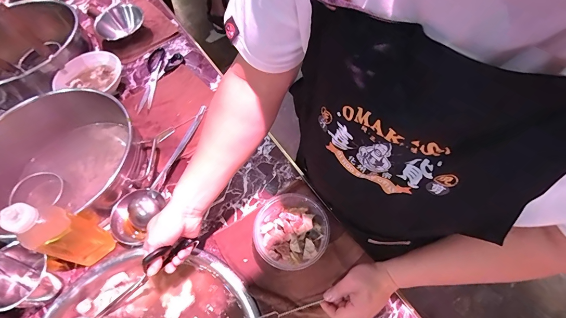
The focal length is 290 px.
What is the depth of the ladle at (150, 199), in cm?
66.4
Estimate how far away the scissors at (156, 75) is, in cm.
83.7
